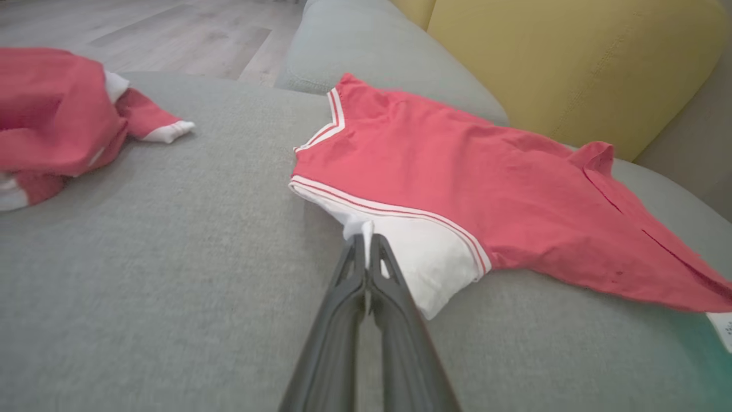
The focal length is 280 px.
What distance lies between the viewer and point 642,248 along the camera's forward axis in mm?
248

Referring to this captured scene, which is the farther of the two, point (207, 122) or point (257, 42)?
point (257, 42)

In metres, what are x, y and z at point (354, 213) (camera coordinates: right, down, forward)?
(-0.007, -0.003, 0.182)

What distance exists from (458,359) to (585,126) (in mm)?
680

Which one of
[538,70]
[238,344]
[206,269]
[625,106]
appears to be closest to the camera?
[238,344]

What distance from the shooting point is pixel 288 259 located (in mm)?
191

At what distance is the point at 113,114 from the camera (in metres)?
0.201

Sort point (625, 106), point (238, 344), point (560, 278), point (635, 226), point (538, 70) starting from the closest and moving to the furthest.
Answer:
point (238, 344)
point (560, 278)
point (635, 226)
point (625, 106)
point (538, 70)

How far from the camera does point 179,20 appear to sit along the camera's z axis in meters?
1.745

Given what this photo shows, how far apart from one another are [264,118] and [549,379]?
0.348m

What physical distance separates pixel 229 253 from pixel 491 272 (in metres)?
0.195

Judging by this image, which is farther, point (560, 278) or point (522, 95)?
point (522, 95)

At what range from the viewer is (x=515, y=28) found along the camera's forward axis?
75.6cm

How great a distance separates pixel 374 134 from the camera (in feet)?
0.984

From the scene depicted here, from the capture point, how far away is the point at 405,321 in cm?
7.0

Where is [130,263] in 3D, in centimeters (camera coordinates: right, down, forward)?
(-14.4, 2.8, 16.6)

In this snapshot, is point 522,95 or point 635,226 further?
point 522,95

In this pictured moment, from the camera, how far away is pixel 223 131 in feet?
0.913

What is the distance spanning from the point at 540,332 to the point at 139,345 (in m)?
0.250

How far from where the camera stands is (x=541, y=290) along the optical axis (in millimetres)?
220

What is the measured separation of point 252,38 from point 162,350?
2.140m

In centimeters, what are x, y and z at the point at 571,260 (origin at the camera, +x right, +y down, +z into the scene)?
(16.9, 3.4, 22.6)

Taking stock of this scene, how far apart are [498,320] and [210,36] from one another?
2.122 meters
